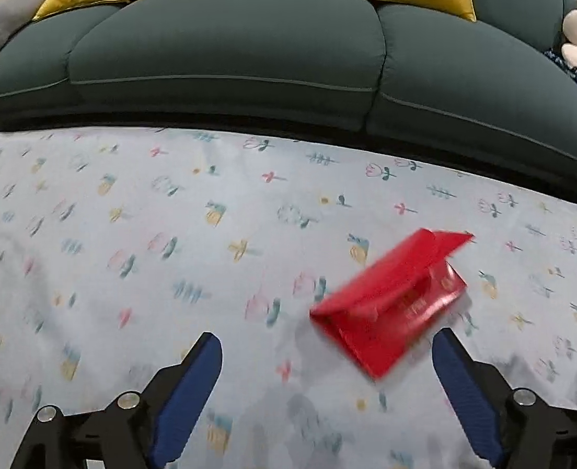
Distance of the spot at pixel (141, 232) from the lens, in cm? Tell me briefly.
Looks like 20 cm.
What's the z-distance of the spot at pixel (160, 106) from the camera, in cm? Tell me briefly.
It's roughly 61 cm from the lens.
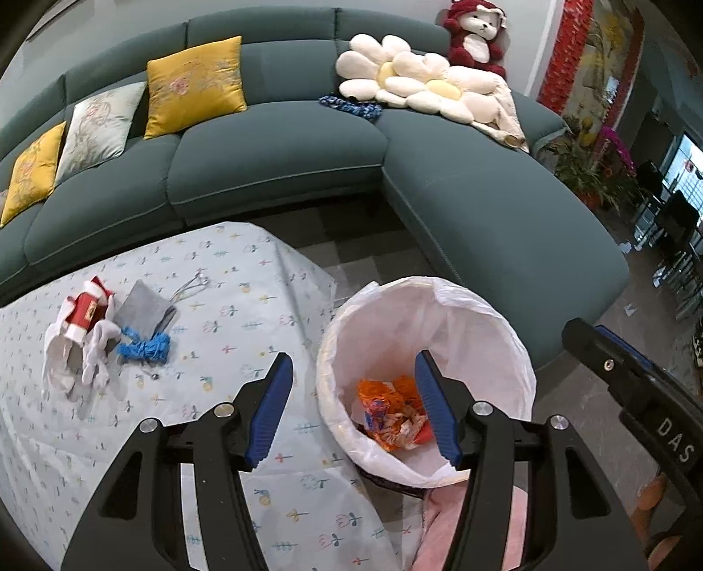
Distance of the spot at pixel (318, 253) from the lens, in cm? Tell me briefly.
Looks like 99 cm.
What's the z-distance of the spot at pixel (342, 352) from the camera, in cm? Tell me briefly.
It's roughly 32 cm from the lens.
